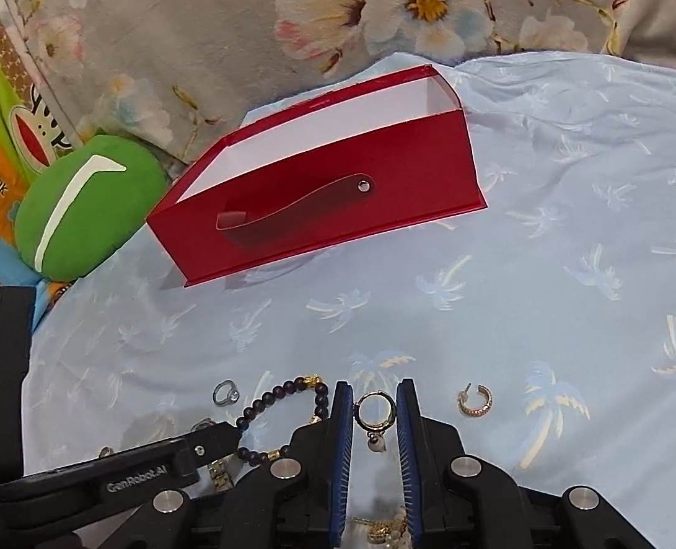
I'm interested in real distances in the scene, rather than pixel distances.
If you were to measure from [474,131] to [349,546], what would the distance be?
1.475 ft

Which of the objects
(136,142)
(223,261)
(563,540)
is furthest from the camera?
(136,142)

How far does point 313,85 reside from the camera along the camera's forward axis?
0.65 meters

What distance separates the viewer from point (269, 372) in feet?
0.85

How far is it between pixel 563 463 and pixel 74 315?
64.9 centimetres

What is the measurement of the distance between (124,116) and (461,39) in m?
0.67

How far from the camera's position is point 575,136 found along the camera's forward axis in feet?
1.12

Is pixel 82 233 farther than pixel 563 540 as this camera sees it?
Yes

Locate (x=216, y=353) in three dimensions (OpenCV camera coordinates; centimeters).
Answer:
(-9.9, 6.3, 29.7)

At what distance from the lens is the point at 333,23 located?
551mm

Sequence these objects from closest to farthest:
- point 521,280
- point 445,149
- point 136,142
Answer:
1. point 521,280
2. point 445,149
3. point 136,142

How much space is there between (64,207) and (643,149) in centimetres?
91.5

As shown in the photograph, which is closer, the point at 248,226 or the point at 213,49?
the point at 248,226

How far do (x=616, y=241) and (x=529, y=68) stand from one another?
398 millimetres

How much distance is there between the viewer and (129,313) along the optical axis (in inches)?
16.63

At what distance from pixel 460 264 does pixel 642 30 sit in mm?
602

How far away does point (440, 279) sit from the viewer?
0.873 feet

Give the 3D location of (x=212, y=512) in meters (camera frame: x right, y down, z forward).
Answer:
(-0.028, 0.050, 0.068)

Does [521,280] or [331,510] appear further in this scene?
[521,280]

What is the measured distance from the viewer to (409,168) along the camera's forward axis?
30.6cm

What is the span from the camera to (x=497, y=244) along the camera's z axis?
0.893ft

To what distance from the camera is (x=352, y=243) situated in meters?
0.35

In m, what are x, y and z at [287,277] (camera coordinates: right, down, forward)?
(-0.046, 0.002, 0.344)
